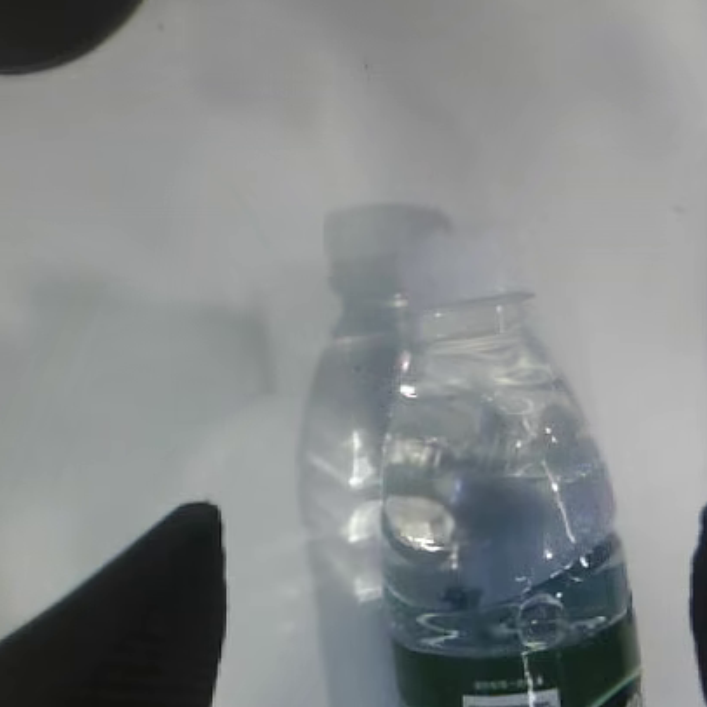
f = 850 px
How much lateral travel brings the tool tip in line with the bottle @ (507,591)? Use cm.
About 1.1 centimeters to the right, I think.
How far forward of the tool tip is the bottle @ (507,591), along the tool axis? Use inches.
2.3 inches ahead.
